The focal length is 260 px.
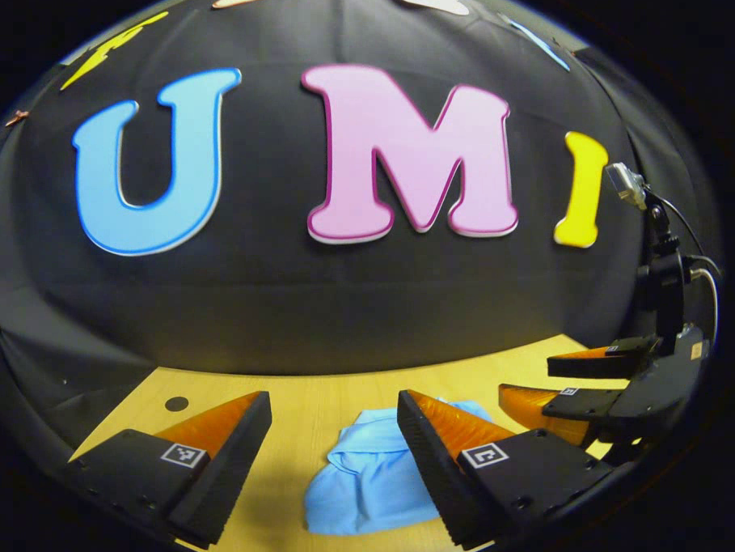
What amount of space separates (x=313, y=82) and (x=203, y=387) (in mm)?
637

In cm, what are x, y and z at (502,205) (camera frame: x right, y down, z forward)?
(22.5, -13.1, 37.6)

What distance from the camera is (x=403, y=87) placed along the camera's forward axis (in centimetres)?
28.3

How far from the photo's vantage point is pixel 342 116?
0.284 metres

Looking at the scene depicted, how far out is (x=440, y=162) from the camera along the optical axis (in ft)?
1.087

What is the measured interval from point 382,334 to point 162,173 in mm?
453

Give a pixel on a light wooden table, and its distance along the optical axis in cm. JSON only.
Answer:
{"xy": [320, 404], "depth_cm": 41.0}

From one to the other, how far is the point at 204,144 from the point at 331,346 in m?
0.413

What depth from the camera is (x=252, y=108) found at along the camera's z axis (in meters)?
0.252

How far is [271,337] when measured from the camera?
40.8cm

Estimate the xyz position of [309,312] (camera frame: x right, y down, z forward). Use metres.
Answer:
(-0.089, 0.064, 0.392)

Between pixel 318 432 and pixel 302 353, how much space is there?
16.6 cm

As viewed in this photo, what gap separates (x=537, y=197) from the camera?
38.9cm

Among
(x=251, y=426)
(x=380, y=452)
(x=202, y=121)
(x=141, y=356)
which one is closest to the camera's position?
(x=251, y=426)

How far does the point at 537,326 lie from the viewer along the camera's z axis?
1.752 feet

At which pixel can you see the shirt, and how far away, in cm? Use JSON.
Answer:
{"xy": [361, 477], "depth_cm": 25.2}

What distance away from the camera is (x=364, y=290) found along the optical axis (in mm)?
389

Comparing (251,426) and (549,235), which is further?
(549,235)

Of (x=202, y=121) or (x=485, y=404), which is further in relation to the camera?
(x=485, y=404)
